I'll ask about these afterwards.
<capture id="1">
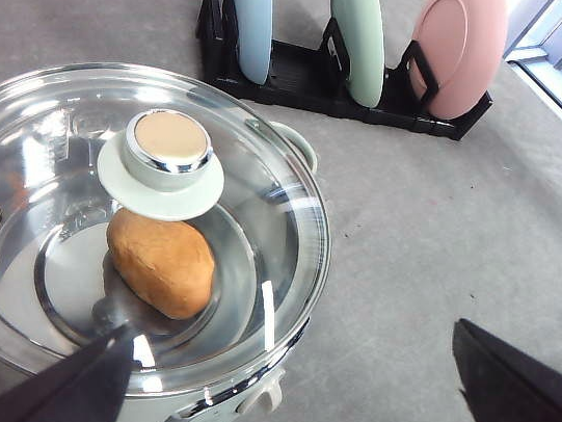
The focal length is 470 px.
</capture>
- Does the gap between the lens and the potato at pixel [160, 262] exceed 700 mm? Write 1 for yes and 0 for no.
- 0
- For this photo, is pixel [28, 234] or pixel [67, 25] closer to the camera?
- pixel [28, 234]
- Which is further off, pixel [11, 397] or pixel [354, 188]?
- pixel [354, 188]
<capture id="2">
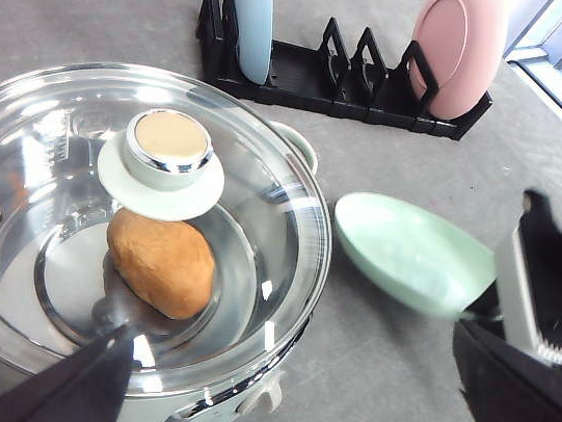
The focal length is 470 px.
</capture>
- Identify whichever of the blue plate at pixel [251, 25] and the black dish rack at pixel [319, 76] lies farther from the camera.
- the black dish rack
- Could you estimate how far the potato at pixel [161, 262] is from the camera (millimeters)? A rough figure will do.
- 326 mm
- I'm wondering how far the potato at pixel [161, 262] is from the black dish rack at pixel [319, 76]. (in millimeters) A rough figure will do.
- 455 mm
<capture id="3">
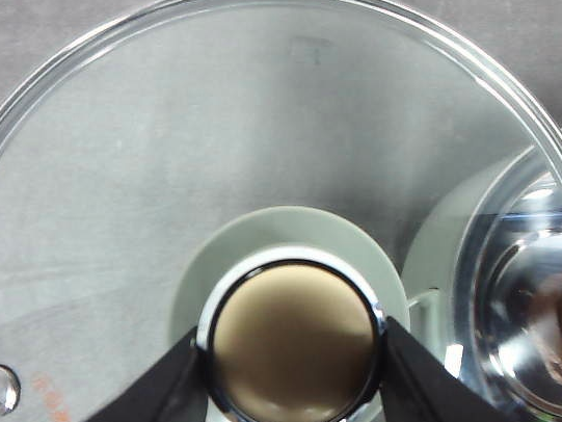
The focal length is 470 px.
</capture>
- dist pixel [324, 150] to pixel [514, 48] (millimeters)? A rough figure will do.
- 196 mm
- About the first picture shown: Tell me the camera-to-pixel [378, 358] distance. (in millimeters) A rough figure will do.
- 454 mm
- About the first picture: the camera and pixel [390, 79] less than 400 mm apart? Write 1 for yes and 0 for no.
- 0
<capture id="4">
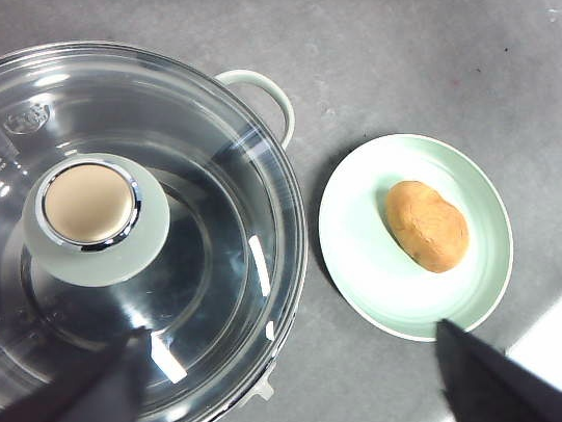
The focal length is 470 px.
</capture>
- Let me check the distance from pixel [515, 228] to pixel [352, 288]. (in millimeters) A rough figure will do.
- 205 mm
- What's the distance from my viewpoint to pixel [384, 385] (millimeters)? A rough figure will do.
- 429 mm
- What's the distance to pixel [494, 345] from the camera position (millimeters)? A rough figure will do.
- 460 mm
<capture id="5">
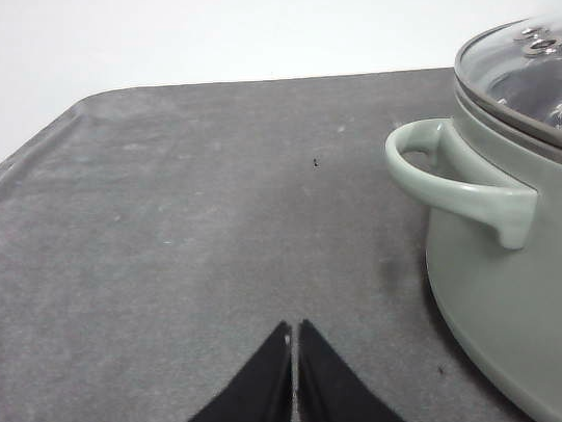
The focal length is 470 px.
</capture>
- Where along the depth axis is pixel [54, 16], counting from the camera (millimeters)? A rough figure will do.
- 703 mm
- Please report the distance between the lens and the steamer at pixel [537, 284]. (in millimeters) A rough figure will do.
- 173 mm
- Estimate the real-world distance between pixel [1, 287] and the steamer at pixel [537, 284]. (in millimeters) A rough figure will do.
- 350 mm
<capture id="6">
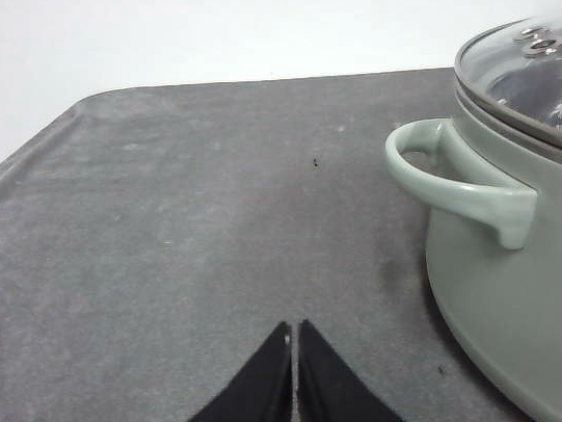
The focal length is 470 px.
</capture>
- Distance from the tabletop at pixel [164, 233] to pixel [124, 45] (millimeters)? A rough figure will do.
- 437 mm
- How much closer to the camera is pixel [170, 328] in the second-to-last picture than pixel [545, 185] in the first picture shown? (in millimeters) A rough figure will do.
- 448 mm
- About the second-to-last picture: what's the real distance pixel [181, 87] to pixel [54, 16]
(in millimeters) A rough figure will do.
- 197 mm
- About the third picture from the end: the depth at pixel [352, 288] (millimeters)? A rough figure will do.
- 439 mm
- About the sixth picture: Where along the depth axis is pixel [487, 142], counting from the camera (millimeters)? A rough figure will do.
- 180 mm
